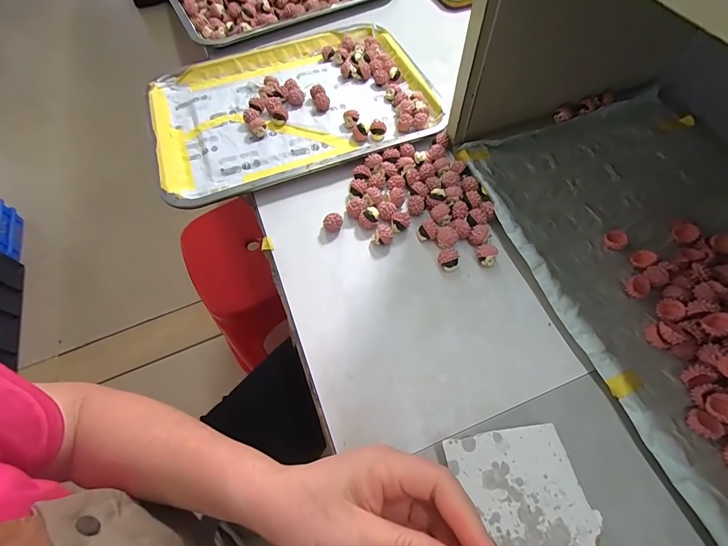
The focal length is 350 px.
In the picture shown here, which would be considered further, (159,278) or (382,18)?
(159,278)

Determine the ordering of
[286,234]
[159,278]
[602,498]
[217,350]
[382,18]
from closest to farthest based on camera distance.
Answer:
[602,498] < [286,234] < [382,18] < [217,350] < [159,278]

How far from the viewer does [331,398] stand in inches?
11.33

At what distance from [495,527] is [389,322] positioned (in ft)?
0.538

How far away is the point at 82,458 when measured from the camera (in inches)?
10.41

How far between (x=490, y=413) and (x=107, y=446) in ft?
0.985

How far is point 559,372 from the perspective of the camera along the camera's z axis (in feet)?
0.970

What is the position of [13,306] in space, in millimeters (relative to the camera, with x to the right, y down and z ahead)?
(-1461, 139, 1464)

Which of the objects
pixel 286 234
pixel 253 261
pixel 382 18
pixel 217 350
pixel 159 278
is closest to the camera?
pixel 286 234

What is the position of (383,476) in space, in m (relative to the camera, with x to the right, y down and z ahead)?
(0.012, 0.119, 0.205)

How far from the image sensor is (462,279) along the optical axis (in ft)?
1.119

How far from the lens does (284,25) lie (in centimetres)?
58.8

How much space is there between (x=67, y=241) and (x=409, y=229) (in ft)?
6.379

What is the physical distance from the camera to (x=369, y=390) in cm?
29.2

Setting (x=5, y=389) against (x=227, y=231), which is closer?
(x=5, y=389)

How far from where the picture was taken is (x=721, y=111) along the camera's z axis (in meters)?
0.419

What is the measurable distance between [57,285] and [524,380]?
208.3 cm

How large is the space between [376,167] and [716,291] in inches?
12.76

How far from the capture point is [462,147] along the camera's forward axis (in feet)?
1.323

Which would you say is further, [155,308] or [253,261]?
[155,308]

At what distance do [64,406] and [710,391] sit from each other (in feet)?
1.622

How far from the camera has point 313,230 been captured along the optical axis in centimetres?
37.3

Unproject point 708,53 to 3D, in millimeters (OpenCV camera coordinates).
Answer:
(399, -254, 406)
